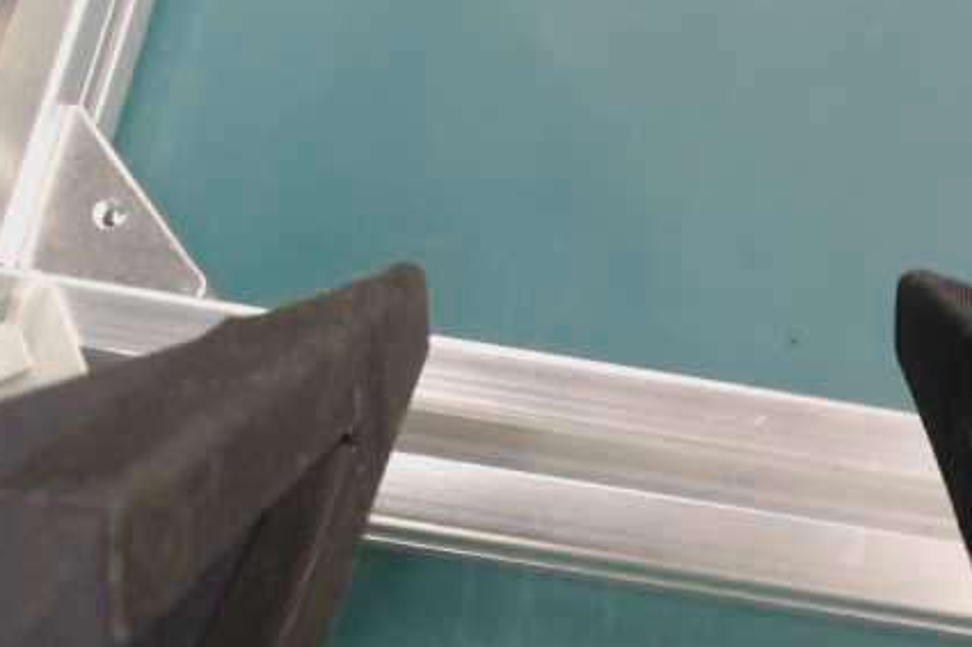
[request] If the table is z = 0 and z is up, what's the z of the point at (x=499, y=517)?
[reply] 29 millimeters
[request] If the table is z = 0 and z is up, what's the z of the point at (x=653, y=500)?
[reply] 30 millimeters
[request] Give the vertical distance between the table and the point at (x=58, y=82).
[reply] 27 millimeters
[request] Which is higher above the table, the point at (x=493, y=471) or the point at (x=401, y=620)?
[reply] the point at (x=493, y=471)
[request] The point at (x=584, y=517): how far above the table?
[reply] 30 millimeters
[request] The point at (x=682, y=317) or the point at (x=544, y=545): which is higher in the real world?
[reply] the point at (x=544, y=545)
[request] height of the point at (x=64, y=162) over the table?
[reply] 25 millimeters
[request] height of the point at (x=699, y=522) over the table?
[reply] 30 millimeters
